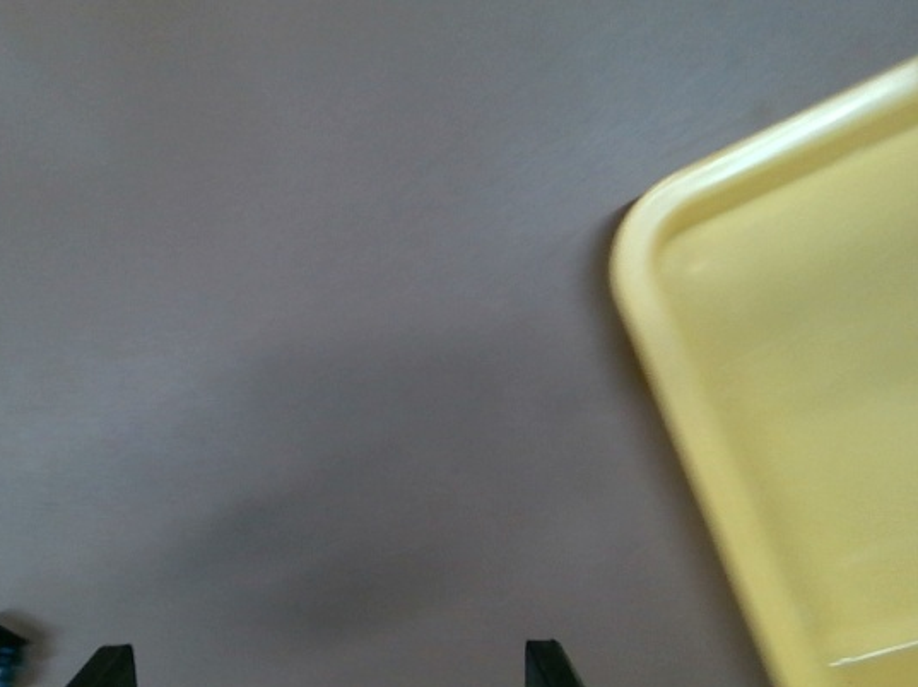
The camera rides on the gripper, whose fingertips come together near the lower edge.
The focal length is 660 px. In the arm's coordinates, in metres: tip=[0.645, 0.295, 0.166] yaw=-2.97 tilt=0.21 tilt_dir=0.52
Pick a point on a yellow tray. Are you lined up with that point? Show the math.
Yellow tray: at (765, 265)
Where the gripper would land: (417, 471)
Error right in the picture: about 0.149 m
Error up in the picture: about 0.097 m
Picture right, in the arm's axes = (cos(yaw), sin(yaw)) = (cos(-2.97), sin(-2.97)) = (-0.985, -0.171)
Picture up, in the arm's axes = (-sin(yaw), cos(yaw)) = (0.171, -0.985)
Move = error right * picture right + error up * picture up = 0.149 * (-0.985, -0.171) + 0.097 * (0.171, -0.985) = (-0.130, -0.121) m
Target = tip + move = (0.645, 0.295) + (-0.130, -0.121) = (0.515, 0.174) m
Length of the move = sqrt((-0.130)^2 + (-0.121)^2) = 0.178 m
Lined up (within 0.02 m)? 0.178 >= 0.02, so no
